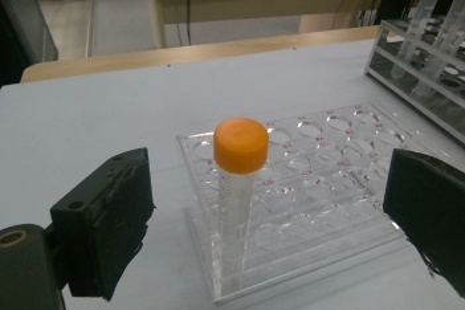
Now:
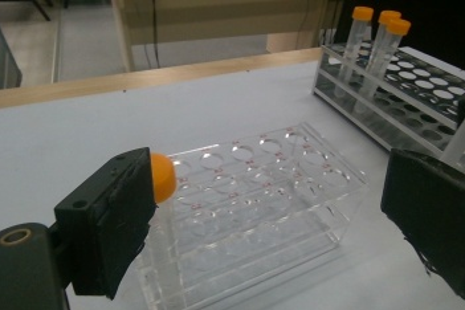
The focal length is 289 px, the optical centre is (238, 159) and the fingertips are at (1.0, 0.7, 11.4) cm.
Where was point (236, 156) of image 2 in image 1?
[303, 132]
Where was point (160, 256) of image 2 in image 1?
[228, 231]
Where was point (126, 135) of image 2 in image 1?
[174, 110]
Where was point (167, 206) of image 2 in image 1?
[246, 178]
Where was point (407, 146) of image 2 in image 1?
out of view
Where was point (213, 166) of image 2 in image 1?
[281, 141]
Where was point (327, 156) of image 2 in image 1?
[404, 137]
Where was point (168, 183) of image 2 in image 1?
[262, 152]
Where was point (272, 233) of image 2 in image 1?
[338, 216]
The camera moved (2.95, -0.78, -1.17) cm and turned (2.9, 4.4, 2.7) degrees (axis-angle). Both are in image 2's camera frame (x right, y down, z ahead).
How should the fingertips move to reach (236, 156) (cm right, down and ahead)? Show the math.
Same point in image 1: (303, 132)
Lens distortion: small
Without the rotation = (303, 132) rotated by (-2.9, -4.4, -2.7) degrees = (279, 145)
Parallax in x = 279 - 236 = 43 px
Pixels from centre = 279 - 238 = 41 px
Depth = (focal length * move right - pixels from centre * move ahead) / parallax = (289 * 2.95 - 41 * (-1.17)) / 43 = (852.55 - (-47.97)) / 43 = 900.52 / 43 = 20.9 cm
Right of the camera = (x - centre x) * depth / focal length = (236 - 238) * 20.9 / 289 = -0.1 cm
Down from the camera = (y - centre y) * depth / focal length = (156 - 159) * 20.9 / 289 = -0.2 cm
Offset = (right, down, depth) - fingertips = (-0.1, -0.2, 20.9) - (1.0, 0.7, 11.4) = (-1.1, -0.9, 9.5) cm
Would closing now pinch that exact spot? no
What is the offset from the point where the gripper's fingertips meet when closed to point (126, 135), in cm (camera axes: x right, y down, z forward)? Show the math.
Same point in image 1: (174, 110)
Lens distortion: small
Without the rotation = (174, 110) rotated by (-2.9, -4.4, -2.7) degrees = (149, 128)
Parallax in x = 149 - 126 = 23 px
Pixels from centre = 149 - 238 = -89 px
Depth = (focal length * move right - pixels from centre * move ahead) / parallax = (289 * 2.95 - (-89) * (-1.17)) / 23 = (852.55 - 104.13) / 23 = 748.42 / 23 = 32.5 cm
Right of the camera = (x - centre x) * depth / focal length = (126 - 238) * 32.5 / 289 = -12.6 cm
Down from the camera = (y - centre y) * depth / focal length = (135 - 159) * 32.5 / 289 = -2.7 cm
Offset = (right, down, depth) - fingertips = (-12.6, -2.7, 32.5) - (1.0, 0.7, 11.4) = (-13.6, -3.4, 21.1) cm
Would closing now pinch that exact spot? no
